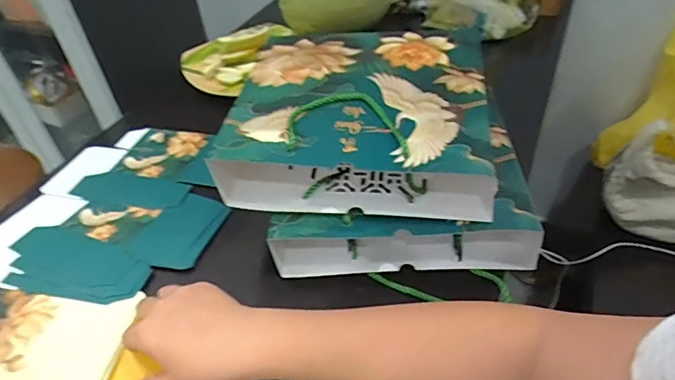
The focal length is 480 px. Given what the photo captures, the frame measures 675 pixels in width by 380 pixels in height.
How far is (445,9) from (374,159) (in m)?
0.568

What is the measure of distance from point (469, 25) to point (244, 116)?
0.526 meters

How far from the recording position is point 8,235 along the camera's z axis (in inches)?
21.50

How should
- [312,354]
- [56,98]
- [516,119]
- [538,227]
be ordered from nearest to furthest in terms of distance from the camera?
[312,354] < [538,227] < [516,119] < [56,98]

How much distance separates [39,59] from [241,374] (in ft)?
4.100

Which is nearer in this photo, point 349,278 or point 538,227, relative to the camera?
point 538,227

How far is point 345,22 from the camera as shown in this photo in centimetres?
87.9

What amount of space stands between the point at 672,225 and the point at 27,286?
0.979 m

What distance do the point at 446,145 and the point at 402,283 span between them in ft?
0.468

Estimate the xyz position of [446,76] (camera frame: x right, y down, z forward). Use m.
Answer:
(0.112, -0.117, 0.491)

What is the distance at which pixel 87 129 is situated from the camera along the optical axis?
4.417 feet

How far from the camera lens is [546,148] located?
1223mm

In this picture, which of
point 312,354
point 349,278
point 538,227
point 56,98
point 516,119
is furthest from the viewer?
point 56,98

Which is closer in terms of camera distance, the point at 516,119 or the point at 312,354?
the point at 312,354

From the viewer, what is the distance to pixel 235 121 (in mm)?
464

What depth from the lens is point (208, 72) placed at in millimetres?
773

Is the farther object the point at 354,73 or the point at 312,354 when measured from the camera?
the point at 354,73

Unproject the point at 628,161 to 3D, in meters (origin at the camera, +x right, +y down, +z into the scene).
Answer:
(0.500, -0.048, 0.820)

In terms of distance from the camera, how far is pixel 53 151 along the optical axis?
1.401m

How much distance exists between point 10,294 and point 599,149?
43.56 inches

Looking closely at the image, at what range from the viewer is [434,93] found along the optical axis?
470 millimetres

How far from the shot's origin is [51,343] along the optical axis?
44.7 centimetres

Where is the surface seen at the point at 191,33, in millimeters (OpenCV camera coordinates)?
(-406, -435, 1325)
